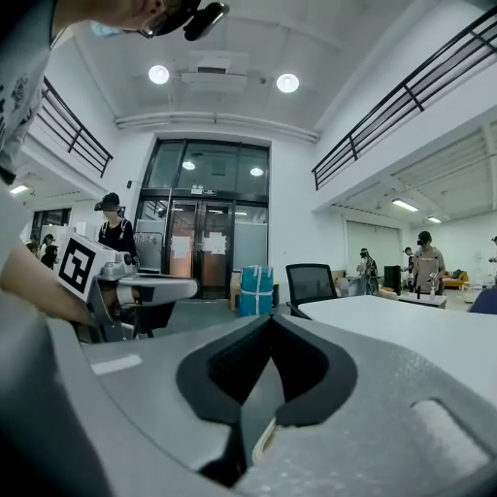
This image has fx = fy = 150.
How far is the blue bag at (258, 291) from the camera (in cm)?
253.5
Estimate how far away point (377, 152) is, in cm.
179.3
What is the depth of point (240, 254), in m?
3.662
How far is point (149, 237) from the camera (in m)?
2.892
